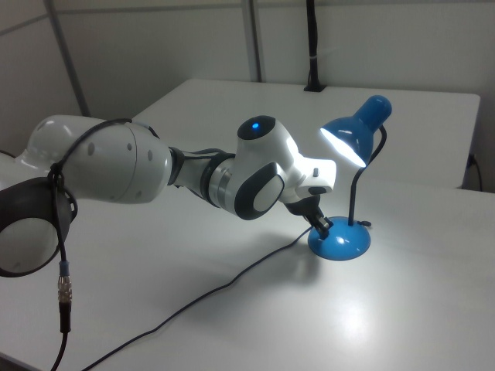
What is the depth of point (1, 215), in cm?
48.2
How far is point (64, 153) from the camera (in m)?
0.553
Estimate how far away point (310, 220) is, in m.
0.970
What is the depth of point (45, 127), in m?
0.565
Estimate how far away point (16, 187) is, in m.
0.508
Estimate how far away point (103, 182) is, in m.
0.590
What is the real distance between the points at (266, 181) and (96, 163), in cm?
30.2
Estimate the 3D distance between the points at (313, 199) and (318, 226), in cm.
10.8
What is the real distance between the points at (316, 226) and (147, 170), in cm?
47.9
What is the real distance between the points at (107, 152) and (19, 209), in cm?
13.0
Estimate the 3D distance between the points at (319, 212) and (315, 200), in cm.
3.1
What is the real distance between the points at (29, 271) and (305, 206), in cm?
53.4
